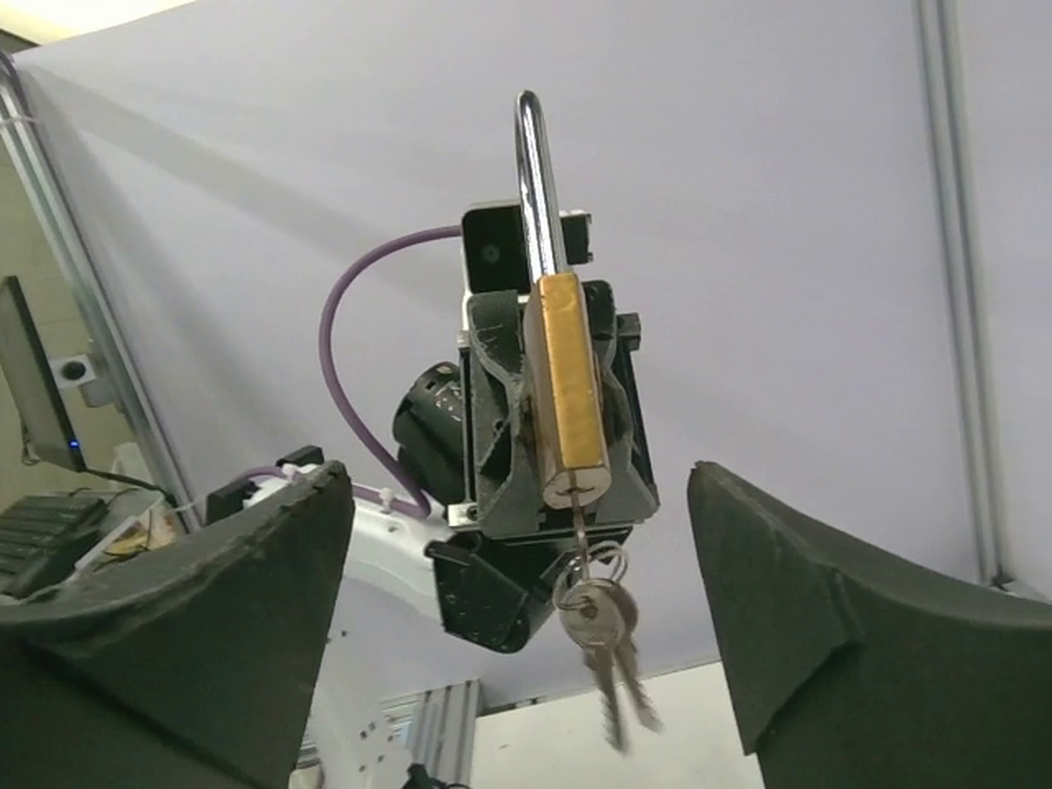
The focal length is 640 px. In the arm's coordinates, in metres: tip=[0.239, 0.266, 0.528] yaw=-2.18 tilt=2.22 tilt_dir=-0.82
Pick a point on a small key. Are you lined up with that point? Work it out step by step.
Small key: pixel (589, 615)
Where the gripper would land if lowered straight down: (524, 482)
Gap right in the image ≈ 0.007 m
Gap up in the image ≈ 0.001 m
Image right, in the arm's axes = (cos(yaw), sin(yaw)) = (cos(-2.18), sin(-2.18)) = (-0.572, -0.820)
Image up, in the arm's axes = (-sin(yaw), cos(yaw)) = (0.820, -0.572)
Move = gap right · image right + gap up · image up = 0.007 · (-0.572, -0.820) + 0.001 · (0.820, -0.572) = (-0.003, -0.006) m
New position = tip + move = (0.239, 0.266) + (-0.003, -0.006) = (0.236, 0.260) m
Length of the move = √((-0.003)² + (-0.006)²) = 0.007 m
Lined up (within 0.02 m)? 0.007 < 0.02, so yes
